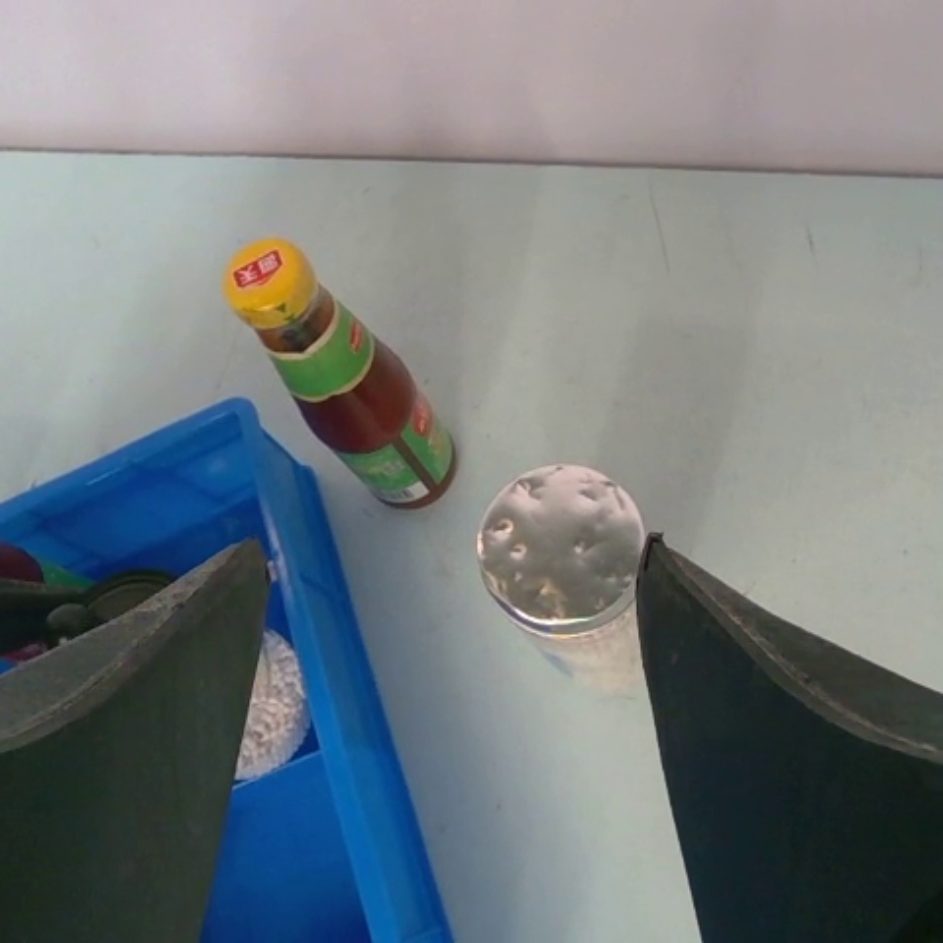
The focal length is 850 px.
will need to grip the yellow cap @ [268, 276], how wide is it
I need it in m.
0.032
What's the as-the-crow-flies distance from the pale silver-topped jar @ [562, 531] to the yellow cap @ [268, 276]? I need it in m.
0.139
